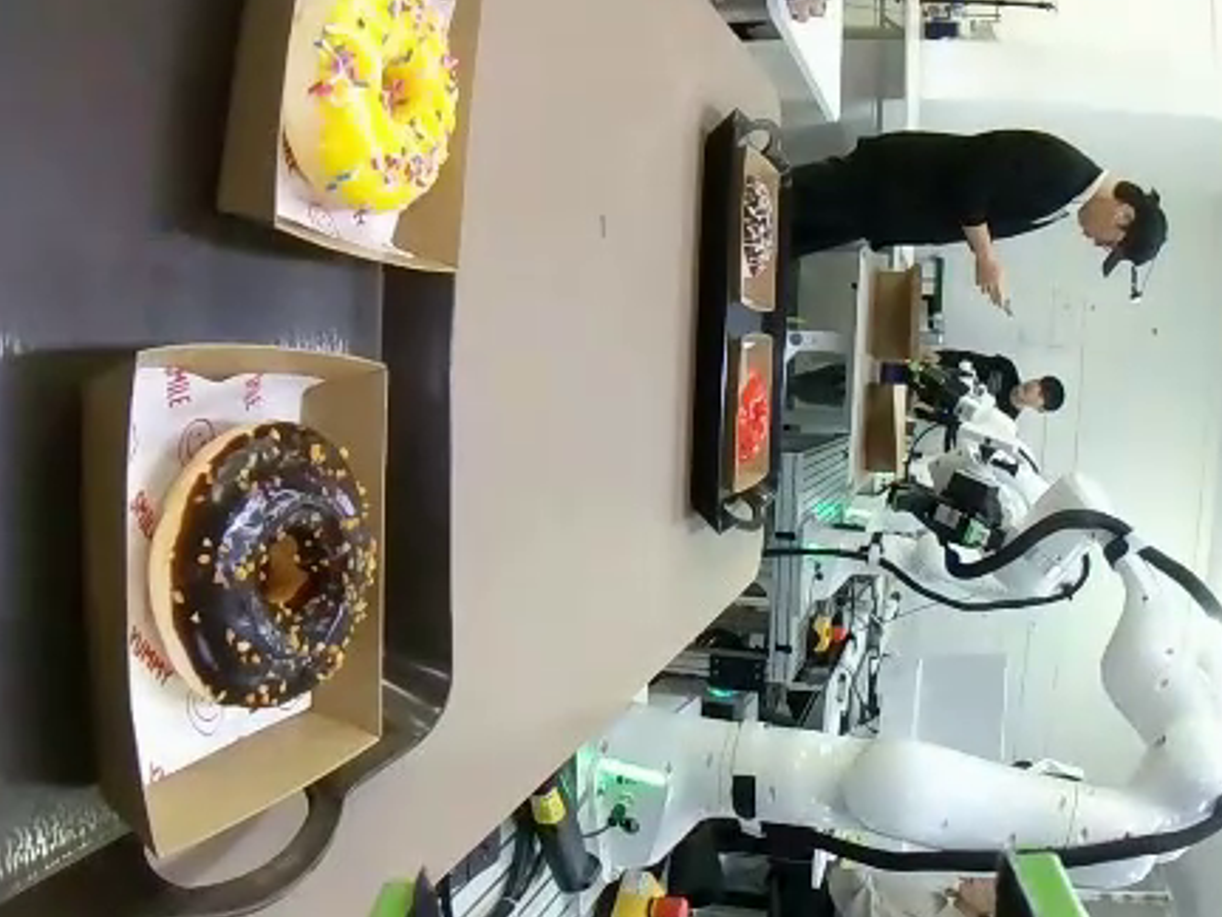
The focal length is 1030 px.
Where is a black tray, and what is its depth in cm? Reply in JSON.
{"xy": [725, 318], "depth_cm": 88.8}
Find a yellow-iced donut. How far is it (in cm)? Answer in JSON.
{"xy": [374, 86], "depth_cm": 31.4}
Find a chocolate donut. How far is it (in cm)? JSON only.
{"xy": [261, 547], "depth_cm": 29.4}
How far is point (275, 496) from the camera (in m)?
0.30
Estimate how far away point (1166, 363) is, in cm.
451.6
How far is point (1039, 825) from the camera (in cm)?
102.4
